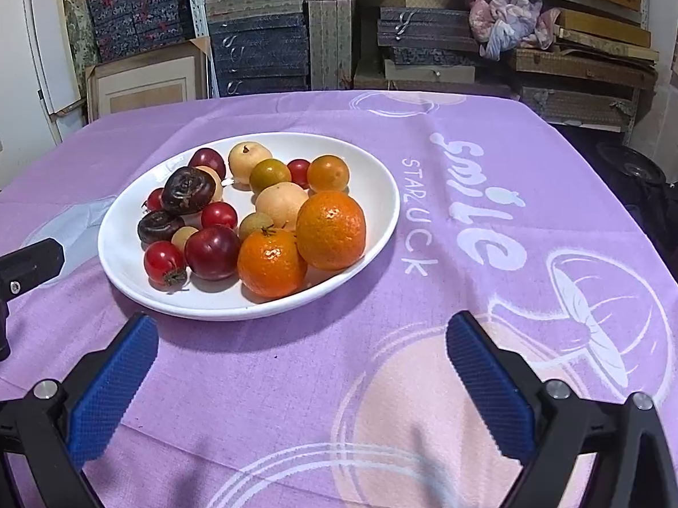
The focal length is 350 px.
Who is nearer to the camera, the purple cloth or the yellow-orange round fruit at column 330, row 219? the purple cloth
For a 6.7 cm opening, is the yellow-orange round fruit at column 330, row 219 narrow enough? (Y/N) Y
